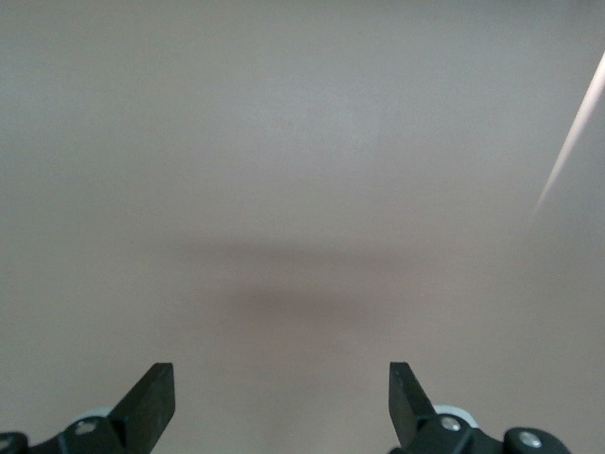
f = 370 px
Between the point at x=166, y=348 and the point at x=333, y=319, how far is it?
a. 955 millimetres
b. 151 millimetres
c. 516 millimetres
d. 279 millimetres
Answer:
d.
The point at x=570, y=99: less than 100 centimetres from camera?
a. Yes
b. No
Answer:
a.
